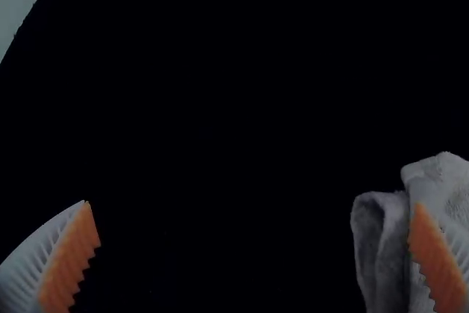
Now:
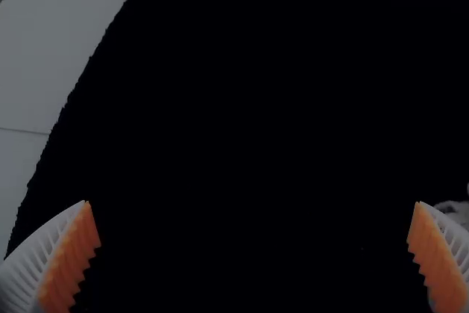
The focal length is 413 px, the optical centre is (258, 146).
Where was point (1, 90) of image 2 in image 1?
out of view
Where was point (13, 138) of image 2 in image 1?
out of view
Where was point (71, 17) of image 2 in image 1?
out of view
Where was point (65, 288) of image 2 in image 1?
on the gripper
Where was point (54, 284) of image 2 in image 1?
on the gripper
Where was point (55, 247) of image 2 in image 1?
on the gripper
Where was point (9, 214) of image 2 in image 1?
out of view
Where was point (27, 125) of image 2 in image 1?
out of view
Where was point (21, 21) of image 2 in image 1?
out of view
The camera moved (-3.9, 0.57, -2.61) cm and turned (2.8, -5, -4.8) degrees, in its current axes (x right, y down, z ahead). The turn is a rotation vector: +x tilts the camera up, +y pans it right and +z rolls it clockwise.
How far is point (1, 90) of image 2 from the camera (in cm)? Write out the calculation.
In image 1: out of view, so can't triangulate
Estimated depth ~ 29.5 cm
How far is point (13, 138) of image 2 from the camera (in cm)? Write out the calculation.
In image 1: out of view, so can't triangulate
Estimated depth ~ 26.7 cm
